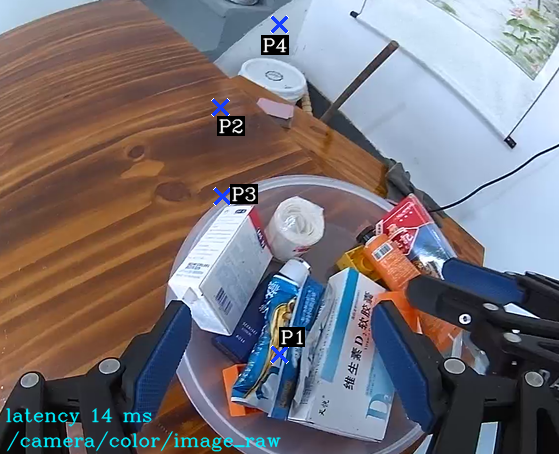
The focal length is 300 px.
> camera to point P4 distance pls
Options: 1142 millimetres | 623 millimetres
1142 millimetres
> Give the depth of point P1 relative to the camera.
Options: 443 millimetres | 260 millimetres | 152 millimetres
152 millimetres
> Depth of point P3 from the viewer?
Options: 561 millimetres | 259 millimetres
259 millimetres
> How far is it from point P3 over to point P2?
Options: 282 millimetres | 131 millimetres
131 millimetres
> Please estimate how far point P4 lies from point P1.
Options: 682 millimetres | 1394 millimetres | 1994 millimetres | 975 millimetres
1394 millimetres
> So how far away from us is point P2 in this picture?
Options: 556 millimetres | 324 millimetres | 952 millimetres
324 millimetres
